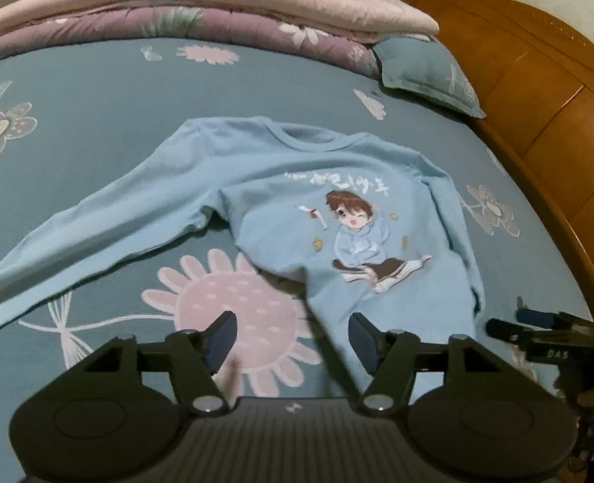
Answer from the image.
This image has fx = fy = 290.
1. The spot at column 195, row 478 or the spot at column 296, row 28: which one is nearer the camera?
the spot at column 195, row 478
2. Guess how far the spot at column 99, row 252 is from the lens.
20.9 centimeters
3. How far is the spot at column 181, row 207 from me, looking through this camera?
26.7 centimeters
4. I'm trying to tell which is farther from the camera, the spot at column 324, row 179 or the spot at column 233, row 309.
the spot at column 324, row 179
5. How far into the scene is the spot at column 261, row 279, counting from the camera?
24.9 centimeters
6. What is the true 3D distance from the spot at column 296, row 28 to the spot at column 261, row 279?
75.6 centimeters
